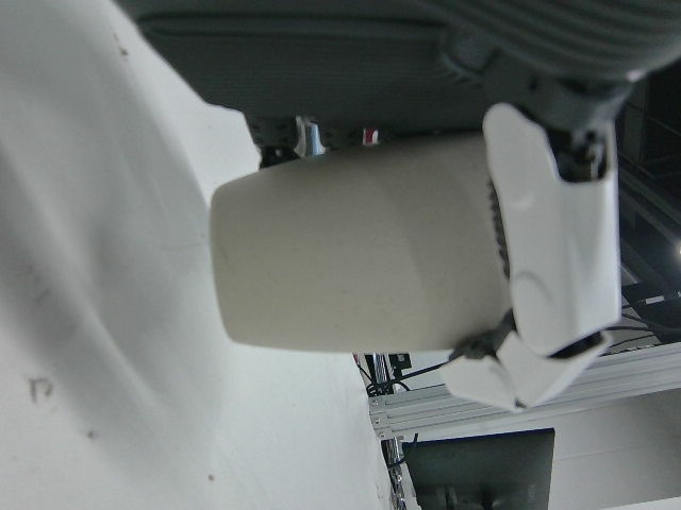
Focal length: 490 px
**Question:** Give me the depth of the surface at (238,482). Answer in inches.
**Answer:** Maybe 8.8 in.

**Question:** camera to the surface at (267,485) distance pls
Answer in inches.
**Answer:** Roughly 10.1 in.

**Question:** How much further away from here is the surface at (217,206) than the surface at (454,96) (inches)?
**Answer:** My estimate is 1.5 in.

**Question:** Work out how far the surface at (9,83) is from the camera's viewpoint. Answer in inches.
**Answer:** The camera is 5.1 in from the surface at (9,83).

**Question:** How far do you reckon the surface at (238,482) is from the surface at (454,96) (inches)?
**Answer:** Just about 7.8 in.

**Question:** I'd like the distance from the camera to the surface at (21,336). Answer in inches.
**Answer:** Looks like 4.6 in.

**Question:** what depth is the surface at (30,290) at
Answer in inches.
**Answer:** 4.8 in from the camera.

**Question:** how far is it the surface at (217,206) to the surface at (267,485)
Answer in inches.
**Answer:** Best guess: 7.3 in.

